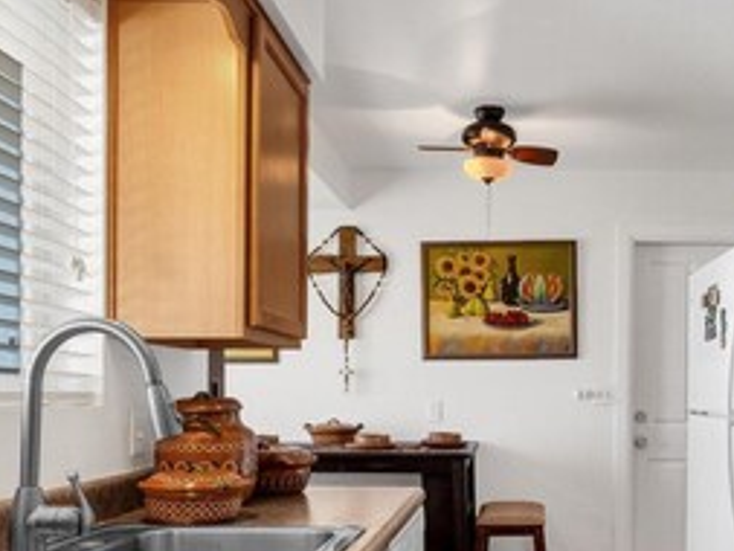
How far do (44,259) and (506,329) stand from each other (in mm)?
3168

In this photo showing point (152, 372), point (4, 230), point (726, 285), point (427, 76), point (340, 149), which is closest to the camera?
point (152, 372)

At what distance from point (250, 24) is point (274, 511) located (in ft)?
3.70

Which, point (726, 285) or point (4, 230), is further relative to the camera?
point (726, 285)

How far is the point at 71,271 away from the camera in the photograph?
2128 mm

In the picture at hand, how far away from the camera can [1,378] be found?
181 cm

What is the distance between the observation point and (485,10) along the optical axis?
120 inches

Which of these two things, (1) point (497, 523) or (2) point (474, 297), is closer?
(1) point (497, 523)

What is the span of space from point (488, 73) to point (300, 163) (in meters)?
1.19

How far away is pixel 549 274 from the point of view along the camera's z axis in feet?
15.9

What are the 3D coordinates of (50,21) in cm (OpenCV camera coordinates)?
(-63, -50, 208)

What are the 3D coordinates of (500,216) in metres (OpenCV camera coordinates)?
(0.72, -0.31, 4.95)

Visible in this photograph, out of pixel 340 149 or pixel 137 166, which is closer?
pixel 137 166

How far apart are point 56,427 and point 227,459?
1.11 feet

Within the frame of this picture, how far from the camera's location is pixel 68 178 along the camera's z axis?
214cm

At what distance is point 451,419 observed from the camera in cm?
486

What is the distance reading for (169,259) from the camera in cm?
225

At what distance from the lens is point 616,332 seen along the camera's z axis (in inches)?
187

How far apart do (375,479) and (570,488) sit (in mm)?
1171

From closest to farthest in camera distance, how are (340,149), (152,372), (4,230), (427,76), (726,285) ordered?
(152,372) < (4,230) < (726,285) < (427,76) < (340,149)

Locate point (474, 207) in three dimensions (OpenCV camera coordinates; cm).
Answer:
(59, -35, 497)

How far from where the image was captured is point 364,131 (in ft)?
14.5

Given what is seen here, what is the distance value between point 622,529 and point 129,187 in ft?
11.0
